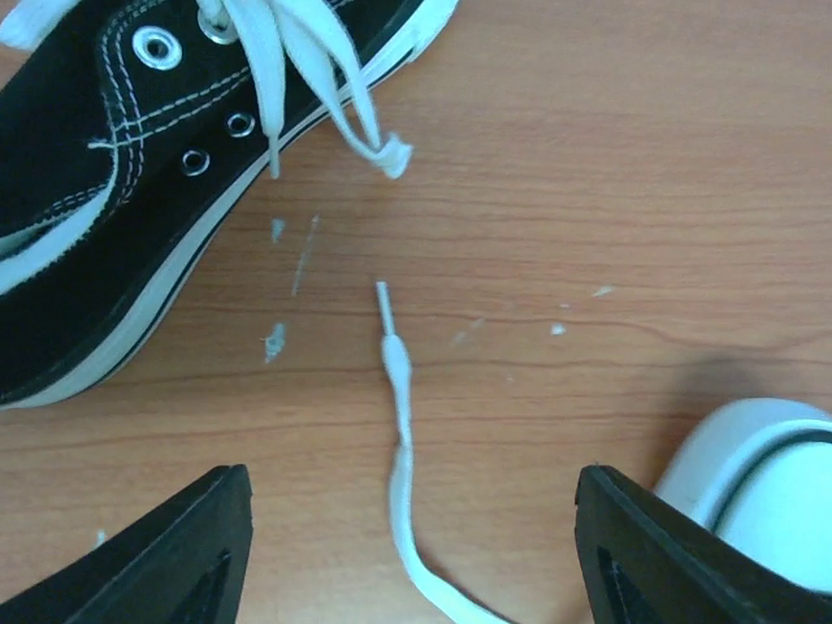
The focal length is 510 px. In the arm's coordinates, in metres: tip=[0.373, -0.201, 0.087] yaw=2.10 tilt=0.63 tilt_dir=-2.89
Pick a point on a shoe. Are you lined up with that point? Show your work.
Shoe: pixel (146, 111)
Where the gripper would land if lowered straight down: (369, 456)
Offset right in the image ≈ -0.059 m
Offset up in the image ≈ 0.082 m
Image right, in the arm's axes = (cos(yaw), sin(yaw)) = (cos(2.10), sin(2.10)) = (-0.505, 0.863)
Image up, in the arm's axes = (-sin(yaw), cos(yaw)) = (-0.863, -0.505)
Move = offset right · image right + offset up · image up = -0.059 · (-0.505, 0.863) + 0.082 · (-0.863, -0.505) = (-0.041, -0.092) m
New position = tip + move = (0.373, -0.201) + (-0.041, -0.092) = (0.332, -0.293) m
Distance to move = √((-0.041)² + (-0.092)²) = 0.101 m
Lined up (within 0.02 m)? 0.101 ≥ 0.02, so no
